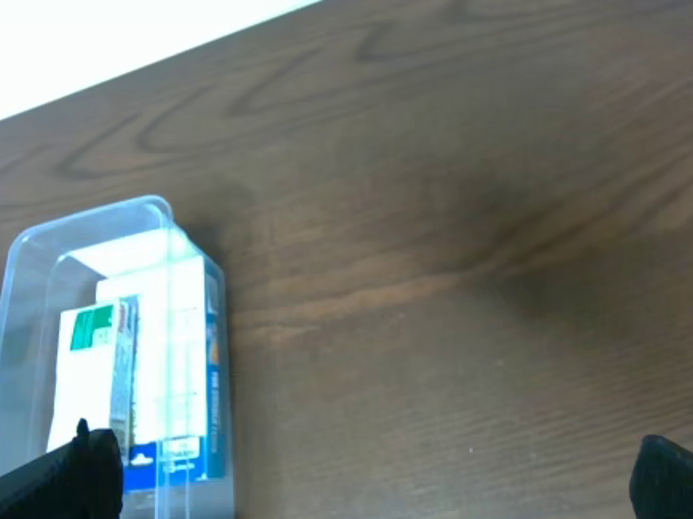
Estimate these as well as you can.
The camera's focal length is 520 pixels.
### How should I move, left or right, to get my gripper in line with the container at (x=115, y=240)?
left

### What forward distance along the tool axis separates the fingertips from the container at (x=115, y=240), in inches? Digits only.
11.7

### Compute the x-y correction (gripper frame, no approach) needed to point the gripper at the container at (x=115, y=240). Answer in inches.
7.9 left, then 2.4 down

